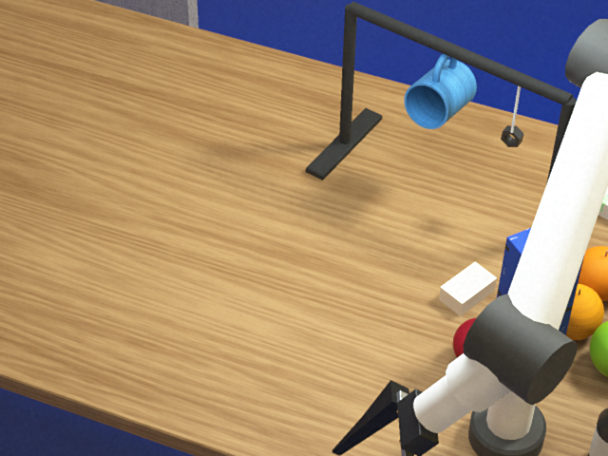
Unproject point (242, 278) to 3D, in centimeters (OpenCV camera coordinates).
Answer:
(-8.2, 6.8, 191.8)

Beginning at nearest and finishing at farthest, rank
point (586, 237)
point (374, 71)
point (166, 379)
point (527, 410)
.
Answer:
point (586, 237) → point (527, 410) → point (166, 379) → point (374, 71)

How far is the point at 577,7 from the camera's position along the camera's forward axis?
3.766 metres

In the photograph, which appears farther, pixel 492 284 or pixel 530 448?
pixel 492 284

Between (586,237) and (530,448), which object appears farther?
(530,448)

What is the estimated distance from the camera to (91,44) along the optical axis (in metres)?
2.254

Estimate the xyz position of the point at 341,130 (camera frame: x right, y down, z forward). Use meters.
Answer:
(0.054, -0.141, 2.070)

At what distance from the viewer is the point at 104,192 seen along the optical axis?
6.651ft

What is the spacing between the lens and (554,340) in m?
1.254

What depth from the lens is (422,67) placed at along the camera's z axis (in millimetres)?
3586

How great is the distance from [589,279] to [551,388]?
0.591 meters

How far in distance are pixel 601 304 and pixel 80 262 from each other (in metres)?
0.695

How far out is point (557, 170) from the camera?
52.50 inches

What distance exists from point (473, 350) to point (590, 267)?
2.034 feet

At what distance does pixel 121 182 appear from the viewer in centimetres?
204.1

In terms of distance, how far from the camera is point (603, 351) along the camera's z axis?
177.0 cm

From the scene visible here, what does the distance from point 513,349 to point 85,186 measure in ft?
3.076
